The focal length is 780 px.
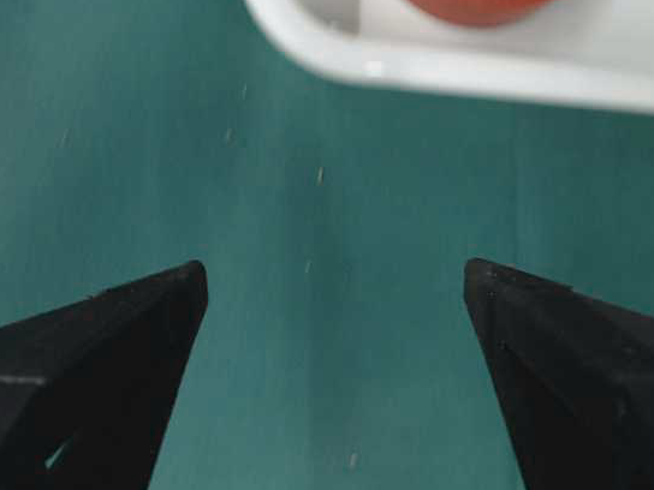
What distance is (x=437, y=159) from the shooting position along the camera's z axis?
247 mm

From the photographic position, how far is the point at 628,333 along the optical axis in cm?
10.3

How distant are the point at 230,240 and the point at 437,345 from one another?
71 millimetres

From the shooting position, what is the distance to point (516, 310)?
0.407 ft

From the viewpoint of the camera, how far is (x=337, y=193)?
238mm

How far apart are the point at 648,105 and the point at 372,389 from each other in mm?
115

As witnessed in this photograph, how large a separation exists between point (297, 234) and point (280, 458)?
6.6cm

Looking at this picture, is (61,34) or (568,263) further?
(568,263)

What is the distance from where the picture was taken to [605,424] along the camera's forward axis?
0.093m

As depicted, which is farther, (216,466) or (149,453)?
(216,466)

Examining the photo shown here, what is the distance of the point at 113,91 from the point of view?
0.224 meters

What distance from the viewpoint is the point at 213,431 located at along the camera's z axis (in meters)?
0.222

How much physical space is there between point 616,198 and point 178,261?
146 millimetres

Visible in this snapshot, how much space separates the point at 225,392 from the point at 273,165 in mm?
68

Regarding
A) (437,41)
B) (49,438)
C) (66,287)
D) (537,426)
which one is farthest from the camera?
(437,41)

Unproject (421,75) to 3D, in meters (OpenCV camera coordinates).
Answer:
(0.025, -0.045, 0.205)

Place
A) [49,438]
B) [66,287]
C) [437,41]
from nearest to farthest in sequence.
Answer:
[49,438] < [66,287] < [437,41]

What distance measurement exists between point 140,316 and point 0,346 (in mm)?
22

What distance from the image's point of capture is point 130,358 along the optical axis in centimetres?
11.4

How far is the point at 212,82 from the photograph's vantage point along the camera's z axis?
0.232 m

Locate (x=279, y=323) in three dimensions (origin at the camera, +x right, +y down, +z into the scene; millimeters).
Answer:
(-14, 23, 230)

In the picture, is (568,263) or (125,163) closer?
(125,163)

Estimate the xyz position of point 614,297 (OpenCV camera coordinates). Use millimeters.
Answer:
(96, 17, 258)
